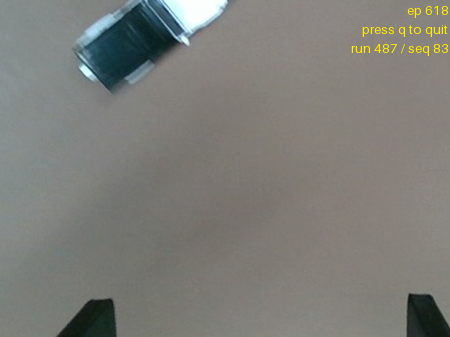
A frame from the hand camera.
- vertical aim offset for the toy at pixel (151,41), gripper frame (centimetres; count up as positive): +10.5
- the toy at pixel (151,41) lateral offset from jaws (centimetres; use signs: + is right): -10.6
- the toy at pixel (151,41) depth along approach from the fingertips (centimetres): 24.3
